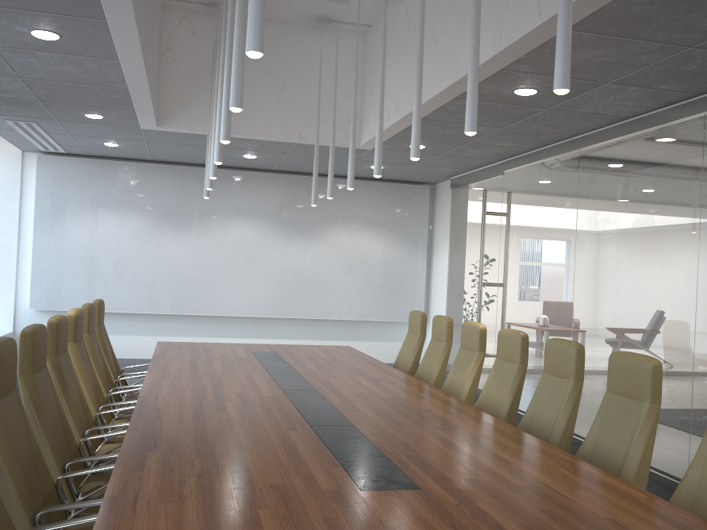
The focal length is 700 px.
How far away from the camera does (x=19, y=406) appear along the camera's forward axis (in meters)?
3.51

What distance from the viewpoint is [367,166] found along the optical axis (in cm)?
1114

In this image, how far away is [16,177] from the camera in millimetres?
11276

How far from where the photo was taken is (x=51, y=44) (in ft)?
18.4

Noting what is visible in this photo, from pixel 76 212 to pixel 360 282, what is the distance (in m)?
4.85

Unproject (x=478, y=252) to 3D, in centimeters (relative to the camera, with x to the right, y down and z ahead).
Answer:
(191, -19, 1077)

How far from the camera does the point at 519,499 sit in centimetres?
291

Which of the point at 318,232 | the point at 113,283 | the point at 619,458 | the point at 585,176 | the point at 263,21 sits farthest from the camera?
the point at 318,232

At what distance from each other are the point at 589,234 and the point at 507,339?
8.81 ft

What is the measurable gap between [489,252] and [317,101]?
135 inches

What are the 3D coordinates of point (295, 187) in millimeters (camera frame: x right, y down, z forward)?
(-1000, -1336, 12167)

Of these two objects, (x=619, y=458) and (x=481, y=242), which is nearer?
(x=619, y=458)

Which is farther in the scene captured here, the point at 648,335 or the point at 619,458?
the point at 648,335

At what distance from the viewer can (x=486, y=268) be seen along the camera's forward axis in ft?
34.2

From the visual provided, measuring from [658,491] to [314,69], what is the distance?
20.8 feet

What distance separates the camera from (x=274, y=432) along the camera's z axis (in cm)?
389

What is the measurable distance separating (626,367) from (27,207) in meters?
10.1

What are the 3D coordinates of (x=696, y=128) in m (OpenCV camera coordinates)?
(3.05, -1.21, 6.26)

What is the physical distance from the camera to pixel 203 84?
349 inches

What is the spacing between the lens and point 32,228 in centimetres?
1137

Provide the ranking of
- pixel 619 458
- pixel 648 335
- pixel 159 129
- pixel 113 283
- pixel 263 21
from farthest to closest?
pixel 113 283, pixel 159 129, pixel 648 335, pixel 619 458, pixel 263 21

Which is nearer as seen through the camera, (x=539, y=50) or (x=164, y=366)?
(x=539, y=50)

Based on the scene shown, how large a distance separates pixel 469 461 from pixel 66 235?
9490mm
